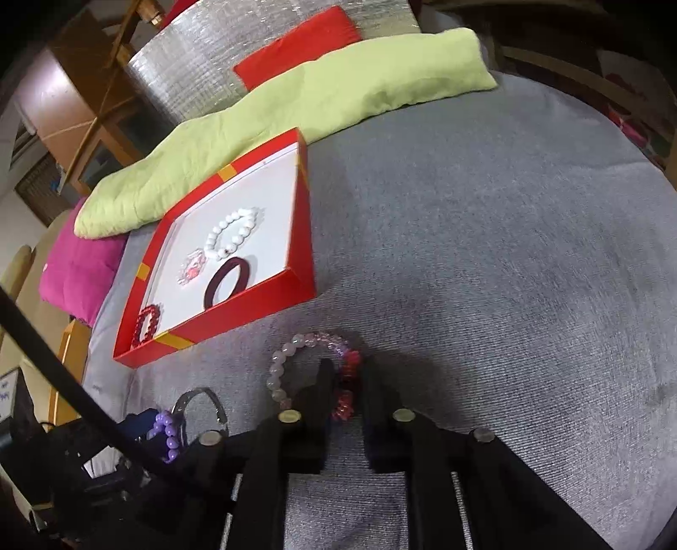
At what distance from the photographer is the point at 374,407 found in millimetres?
85

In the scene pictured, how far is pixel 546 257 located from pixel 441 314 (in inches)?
2.96

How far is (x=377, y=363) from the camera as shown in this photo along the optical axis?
126 mm

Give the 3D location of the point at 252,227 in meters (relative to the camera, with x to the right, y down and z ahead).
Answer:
(-0.085, -0.066, 0.228)

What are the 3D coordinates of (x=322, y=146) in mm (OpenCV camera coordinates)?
(-27, -192, 290)

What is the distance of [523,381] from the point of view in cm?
9.3

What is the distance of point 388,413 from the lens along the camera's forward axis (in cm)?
8.2

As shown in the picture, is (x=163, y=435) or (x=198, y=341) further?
(x=198, y=341)

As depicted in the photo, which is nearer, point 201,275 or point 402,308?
point 402,308

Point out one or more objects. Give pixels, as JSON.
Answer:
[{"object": "pink-and-white bracelet", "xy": [313, 363]}, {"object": "magenta cushion", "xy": [80, 266]}]

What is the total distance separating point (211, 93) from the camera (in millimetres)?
645

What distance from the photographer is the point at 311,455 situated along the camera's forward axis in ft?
0.224

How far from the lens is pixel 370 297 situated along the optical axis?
14.8cm

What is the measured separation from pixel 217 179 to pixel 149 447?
355mm

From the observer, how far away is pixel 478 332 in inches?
4.47

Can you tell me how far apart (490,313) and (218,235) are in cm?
26.3

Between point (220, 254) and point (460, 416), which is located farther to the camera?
point (220, 254)

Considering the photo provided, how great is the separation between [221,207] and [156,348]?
19.8 cm
